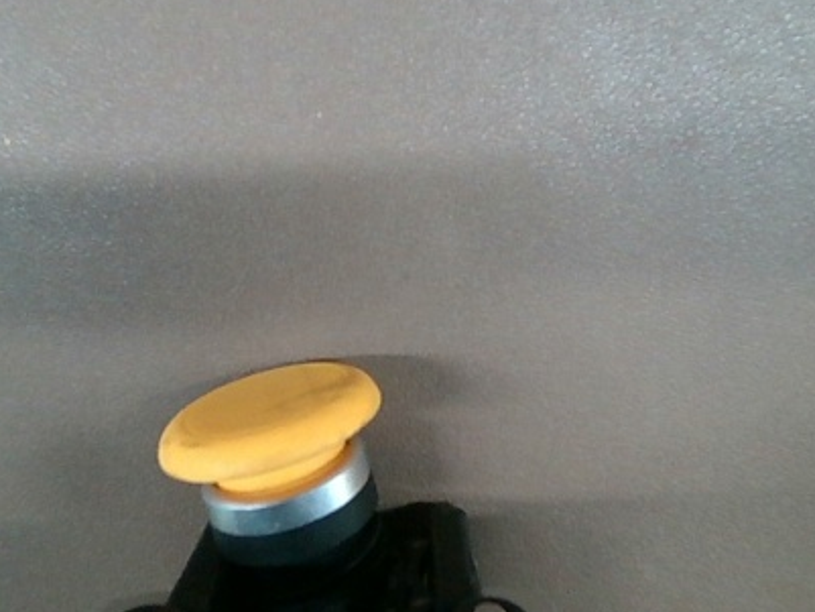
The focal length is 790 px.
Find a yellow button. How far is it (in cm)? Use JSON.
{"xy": [269, 432], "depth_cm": 12.7}
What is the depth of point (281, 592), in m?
0.130
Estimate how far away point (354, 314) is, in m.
0.152
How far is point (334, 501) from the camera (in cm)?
12.9
